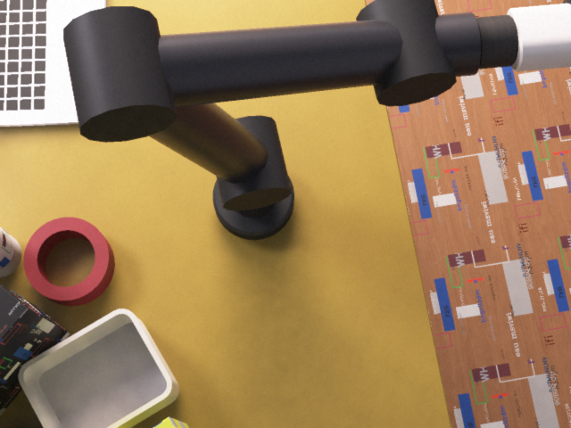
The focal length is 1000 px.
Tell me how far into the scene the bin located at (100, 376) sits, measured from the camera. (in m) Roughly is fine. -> The camera is 1.3 m from the bin located at (100, 376).
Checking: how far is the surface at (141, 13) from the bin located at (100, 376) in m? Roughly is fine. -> Looks like 0.6 m.
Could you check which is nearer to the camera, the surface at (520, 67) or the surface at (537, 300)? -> The surface at (520, 67) is the nearer one.
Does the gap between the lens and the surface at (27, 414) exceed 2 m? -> no
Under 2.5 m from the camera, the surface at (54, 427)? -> yes
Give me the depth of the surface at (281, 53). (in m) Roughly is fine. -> 0.9 m from the camera.
